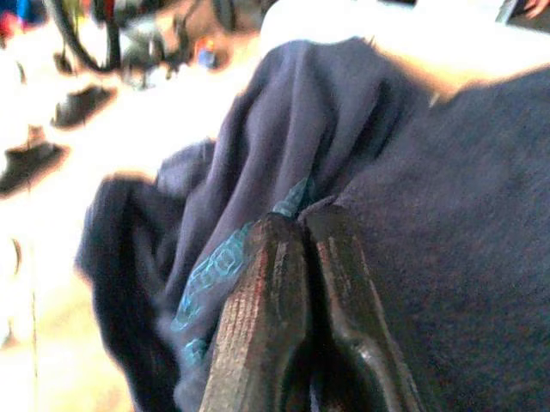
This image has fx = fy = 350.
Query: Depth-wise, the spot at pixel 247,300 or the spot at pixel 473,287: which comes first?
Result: The closer one is the spot at pixel 247,300.
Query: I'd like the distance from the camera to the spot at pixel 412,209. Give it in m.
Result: I'd say 0.101 metres.
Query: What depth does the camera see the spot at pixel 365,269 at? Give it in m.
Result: I'd say 0.065 metres.
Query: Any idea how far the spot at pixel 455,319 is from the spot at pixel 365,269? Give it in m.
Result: I get 0.035 metres.
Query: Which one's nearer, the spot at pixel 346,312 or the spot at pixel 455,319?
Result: the spot at pixel 346,312
